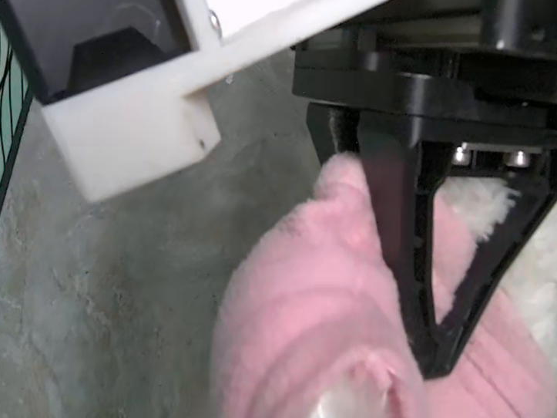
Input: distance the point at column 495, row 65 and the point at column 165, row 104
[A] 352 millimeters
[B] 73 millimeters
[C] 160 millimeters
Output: B
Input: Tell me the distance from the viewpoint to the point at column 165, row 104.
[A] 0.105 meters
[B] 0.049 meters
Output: A
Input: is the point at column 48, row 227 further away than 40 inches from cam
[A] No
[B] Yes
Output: A
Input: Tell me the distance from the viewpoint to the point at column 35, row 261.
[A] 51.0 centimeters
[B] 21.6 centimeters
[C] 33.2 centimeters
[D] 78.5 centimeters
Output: A
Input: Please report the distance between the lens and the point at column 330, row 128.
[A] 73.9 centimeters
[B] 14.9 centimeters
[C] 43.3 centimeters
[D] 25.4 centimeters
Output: B
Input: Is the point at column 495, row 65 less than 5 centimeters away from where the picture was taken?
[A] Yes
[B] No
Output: B
